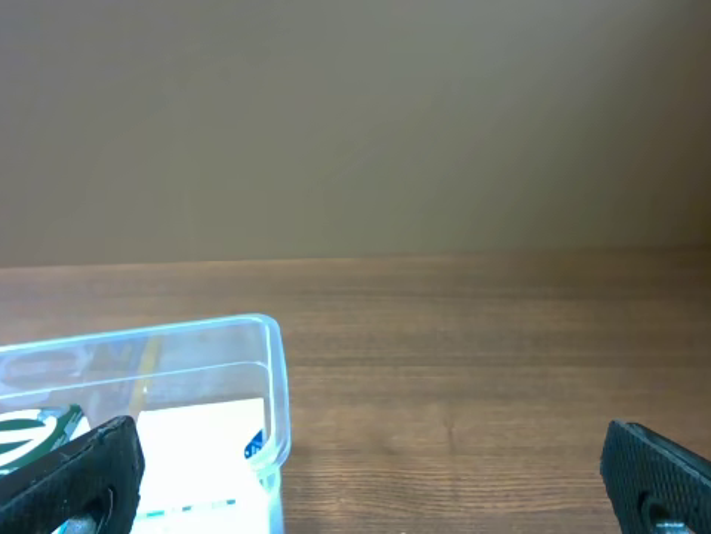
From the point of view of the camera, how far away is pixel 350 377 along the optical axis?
0.41 m

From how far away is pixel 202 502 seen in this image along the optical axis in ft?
0.84

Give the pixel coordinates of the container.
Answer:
[271, 393]

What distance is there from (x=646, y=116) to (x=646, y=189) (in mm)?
93

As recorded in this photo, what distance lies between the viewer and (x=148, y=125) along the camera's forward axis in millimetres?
573

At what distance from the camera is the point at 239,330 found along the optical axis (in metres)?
0.32

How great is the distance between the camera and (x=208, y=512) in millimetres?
249

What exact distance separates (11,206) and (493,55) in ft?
2.01

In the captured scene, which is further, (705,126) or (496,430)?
(705,126)

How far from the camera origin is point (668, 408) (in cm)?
35.3

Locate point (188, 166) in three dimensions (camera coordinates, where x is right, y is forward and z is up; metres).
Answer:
(-0.200, 0.593, 0.121)

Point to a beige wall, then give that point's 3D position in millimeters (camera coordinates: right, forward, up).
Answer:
[360, 120], at (7, 563, 171)

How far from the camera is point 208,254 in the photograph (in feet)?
2.11

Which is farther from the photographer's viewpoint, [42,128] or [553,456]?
[42,128]

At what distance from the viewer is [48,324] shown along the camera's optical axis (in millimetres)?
519

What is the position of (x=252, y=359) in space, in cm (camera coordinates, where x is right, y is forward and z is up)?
(-7.0, 33.6, -6.4)

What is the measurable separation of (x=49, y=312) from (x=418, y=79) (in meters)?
0.48

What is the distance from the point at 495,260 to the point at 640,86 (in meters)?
0.26

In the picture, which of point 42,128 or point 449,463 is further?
point 42,128
